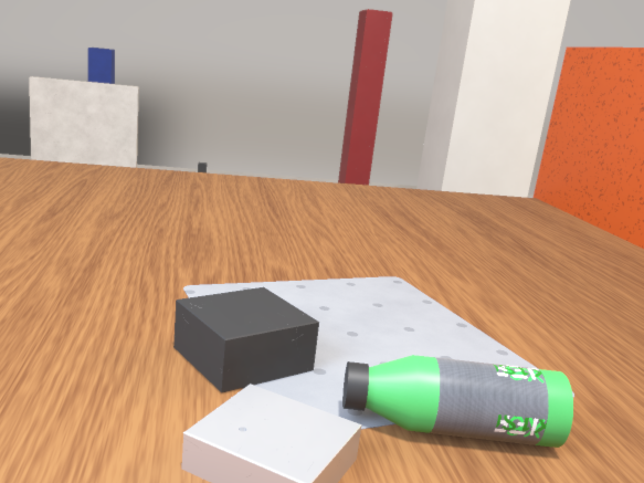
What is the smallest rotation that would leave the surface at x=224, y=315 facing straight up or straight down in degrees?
0°
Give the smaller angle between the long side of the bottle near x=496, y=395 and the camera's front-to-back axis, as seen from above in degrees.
88°
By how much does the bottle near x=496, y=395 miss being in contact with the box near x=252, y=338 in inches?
1.9 inches
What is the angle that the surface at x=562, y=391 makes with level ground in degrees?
35°
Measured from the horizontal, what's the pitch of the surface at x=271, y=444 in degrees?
0°
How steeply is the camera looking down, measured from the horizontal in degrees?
16°
